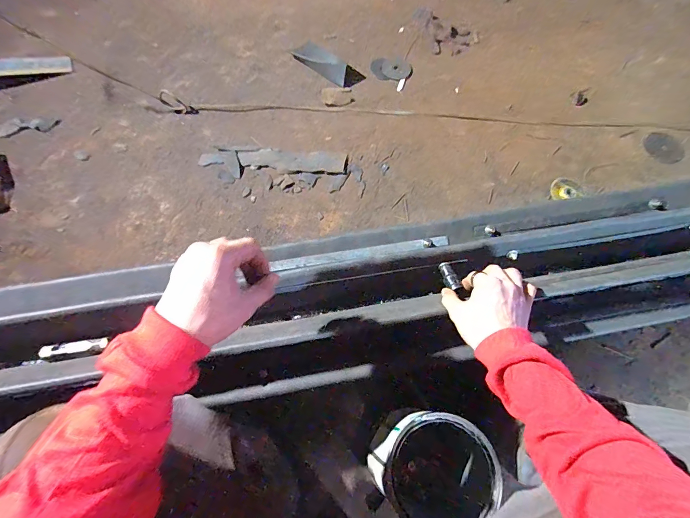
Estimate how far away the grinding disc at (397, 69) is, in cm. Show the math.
Endpoints: (381, 69), (412, 69)
Physical size ≈ 9.2 cm
Size in the image = 412 - 381 = 31 px
Focal length ≈ 350 px
Distance from the camera = focal length · physical size / size in the image = 350 · 9.2 / 31 = 103.9 cm
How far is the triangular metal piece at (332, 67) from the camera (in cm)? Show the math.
Endpoints: (298, 46), (357, 84)
Physical size ≈ 20.6 cm
Size in the image = √((357 - 298)² + (84 - 46)²) = 70 px
Distance from the camera = focal length · physical size / size in the image = 350 · 20.6 / 70 = 103.0 cm
